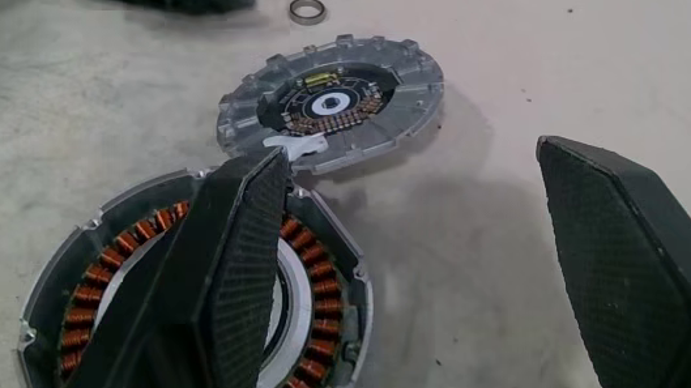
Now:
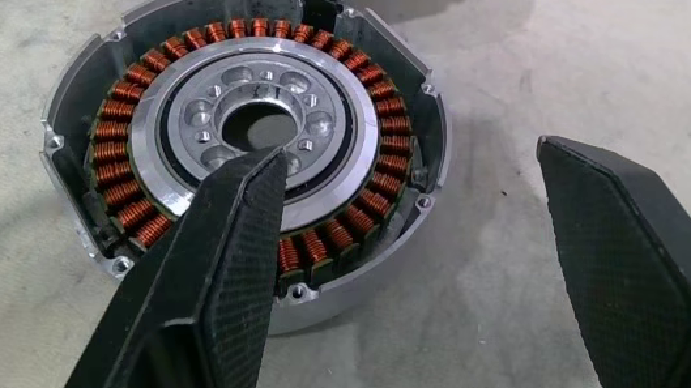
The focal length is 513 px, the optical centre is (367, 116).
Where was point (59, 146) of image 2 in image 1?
[32, 339]
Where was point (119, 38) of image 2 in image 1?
[96, 225]
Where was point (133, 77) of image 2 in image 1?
[106, 261]
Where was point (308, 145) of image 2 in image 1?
hidden
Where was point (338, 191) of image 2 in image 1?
[268, 379]
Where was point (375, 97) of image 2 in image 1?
[313, 277]
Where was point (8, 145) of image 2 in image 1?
[1, 310]
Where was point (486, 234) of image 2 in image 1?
out of view
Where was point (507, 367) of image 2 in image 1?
out of view
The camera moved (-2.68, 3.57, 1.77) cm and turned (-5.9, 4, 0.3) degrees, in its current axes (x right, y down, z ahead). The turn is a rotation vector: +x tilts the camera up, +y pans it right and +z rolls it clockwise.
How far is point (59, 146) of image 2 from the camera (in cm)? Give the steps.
In image 1: (32, 339)
Lens distortion: small
With the camera's turn undone = (32, 339) rotated by (5.9, -4, -0.3) degrees = (-6, 290)
Shift in y = 290 - 146 = 144 px
Pixels from centre = 290 - 116 = 174 px
Depth = (focal length × move down - pixels from centre × move ahead) / shift = (513 × 3.57 - 174 × 1.77) / 144 = (1831.41 - 307.98) / 144 = 1523.43 / 144 = 10.6 cm
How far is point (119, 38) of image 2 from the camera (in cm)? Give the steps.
In image 1: (96, 225)
Lens distortion: small
With the camera's turn undone = (96, 225) rotated by (5.9, -4, -0.3) degrees = (54, 176)
Shift in y = 176 - 38 = 138 px
Pixels from centre = 176 - 116 = 60 px
Depth = (focal length × move down - pixels from centre × move ahead) / shift = (513 × 3.57 - 60 × 1.77) / 138 = (1831.41 - 106.2) / 138 = 1725.21 / 138 = 12.5 cm
